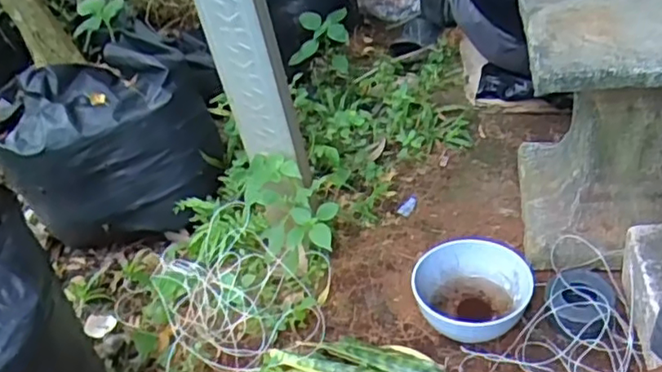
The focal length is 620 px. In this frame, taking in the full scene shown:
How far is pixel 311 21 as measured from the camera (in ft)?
4.880

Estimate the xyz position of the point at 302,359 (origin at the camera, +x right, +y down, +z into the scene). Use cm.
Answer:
(-3.4, 21.1, 74.4)

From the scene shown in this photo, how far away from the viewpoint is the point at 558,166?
3.071ft

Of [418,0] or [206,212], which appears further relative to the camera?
[418,0]

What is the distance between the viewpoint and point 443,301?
0.803 meters

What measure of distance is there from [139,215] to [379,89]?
1.953 feet

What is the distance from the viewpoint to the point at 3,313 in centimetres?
56.5

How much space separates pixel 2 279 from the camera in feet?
1.872

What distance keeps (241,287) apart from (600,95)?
53.2 centimetres

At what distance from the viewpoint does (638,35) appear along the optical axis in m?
0.704

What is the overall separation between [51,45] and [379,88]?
62.8cm

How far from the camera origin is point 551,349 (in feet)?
2.376

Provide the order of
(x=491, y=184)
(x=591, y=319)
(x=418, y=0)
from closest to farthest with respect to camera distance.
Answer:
1. (x=591, y=319)
2. (x=491, y=184)
3. (x=418, y=0)

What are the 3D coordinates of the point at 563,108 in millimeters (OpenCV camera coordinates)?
(457, -152, 1175)

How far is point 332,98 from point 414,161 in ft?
1.191

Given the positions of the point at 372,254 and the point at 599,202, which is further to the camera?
the point at 372,254

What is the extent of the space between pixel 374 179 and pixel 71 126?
470mm

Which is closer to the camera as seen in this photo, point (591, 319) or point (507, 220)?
point (591, 319)

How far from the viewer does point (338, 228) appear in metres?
1.006

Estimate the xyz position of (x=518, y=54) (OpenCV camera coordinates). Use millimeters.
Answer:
(368, -258, 1187)

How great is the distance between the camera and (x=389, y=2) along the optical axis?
189.9 centimetres

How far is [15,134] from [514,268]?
762 millimetres

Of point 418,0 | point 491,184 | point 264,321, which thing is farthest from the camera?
point 418,0
